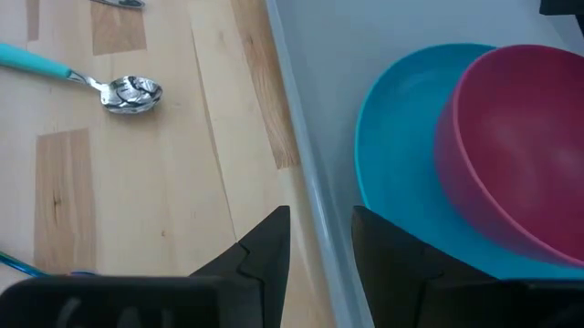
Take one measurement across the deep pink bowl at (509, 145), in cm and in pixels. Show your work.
Real size ≈ 13.5 cm
Edge pixels: (509, 46), (509, 248)
Size in pixels = 248 - 46 = 202 px
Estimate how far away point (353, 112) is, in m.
0.274
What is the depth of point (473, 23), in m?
0.338
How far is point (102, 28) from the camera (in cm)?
27.5
